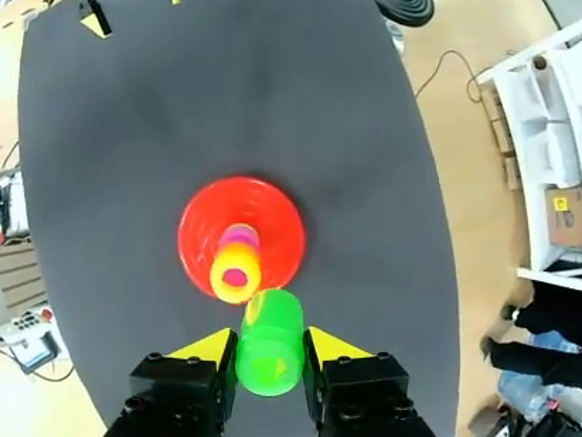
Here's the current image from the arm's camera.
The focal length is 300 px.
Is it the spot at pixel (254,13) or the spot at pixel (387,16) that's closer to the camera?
The spot at pixel (254,13)
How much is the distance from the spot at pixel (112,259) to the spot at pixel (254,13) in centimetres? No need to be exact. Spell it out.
Forty-five centimetres
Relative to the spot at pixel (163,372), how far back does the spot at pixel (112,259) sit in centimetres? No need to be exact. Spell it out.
Twenty-nine centimetres
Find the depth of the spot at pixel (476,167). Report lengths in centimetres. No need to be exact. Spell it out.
One hundred twenty-seven centimetres
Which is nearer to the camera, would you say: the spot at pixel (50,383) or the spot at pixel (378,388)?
The spot at pixel (378,388)
